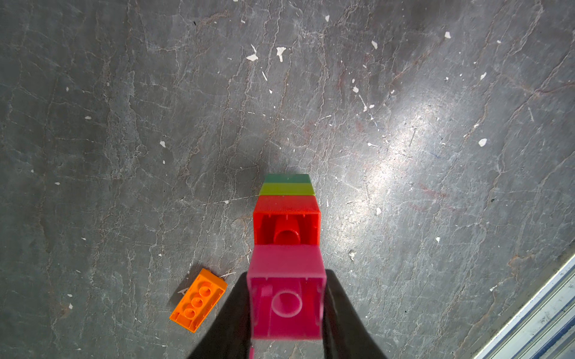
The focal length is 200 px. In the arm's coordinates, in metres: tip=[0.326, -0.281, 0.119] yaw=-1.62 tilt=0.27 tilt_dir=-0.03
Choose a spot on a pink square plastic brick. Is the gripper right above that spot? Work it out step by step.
Pink square plastic brick: at (286, 272)
Where the gripper would land: (287, 285)
Error right in the picture ≈ 0.000 m
Error up in the picture ≈ 0.019 m
Picture right, in the arm's axes = (cos(yaw), sin(yaw)) = (cos(-1.62), sin(-1.62)) = (-0.049, -0.999)
Picture up, in the arm's axes = (-sin(yaw), cos(yaw)) = (0.999, -0.049)
Move = error right × picture right + error up × picture up = 0.000 × (-0.049, -0.999) + 0.019 × (0.999, -0.049) = (0.019, -0.001) m
Goal = tip + move = (0.326, -0.281) + (0.019, -0.001) = (0.345, -0.282) m
Distance to move = √(0.019² + (-0.001)²) = 0.019 m
Lined up (within 0.02 m)? 0.019 < 0.02, so yes
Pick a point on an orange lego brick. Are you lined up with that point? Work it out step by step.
Orange lego brick: at (206, 290)
Where the gripper would land: (287, 285)
Error right in the picture ≈ -0.087 m
Error up in the picture ≈ -0.089 m
Picture right, in the arm's axes = (cos(yaw), sin(yaw)) = (cos(-1.62), sin(-1.62)) = (-0.049, -0.999)
Picture up, in the arm's axes = (-sin(yaw), cos(yaw)) = (0.999, -0.049)
Move = error right × picture right + error up × picture up = -0.087 × (-0.049, -0.999) + (-0.089) × (0.999, -0.049) = (-0.085, 0.091) m
Goal = tip + move = (0.326, -0.281) + (-0.085, 0.091) = (0.241, -0.190) m
Distance to move = √((-0.085)² + 0.091²) = 0.125 m
Lined up (within 0.02 m)? 0.125 ≥ 0.02, so no
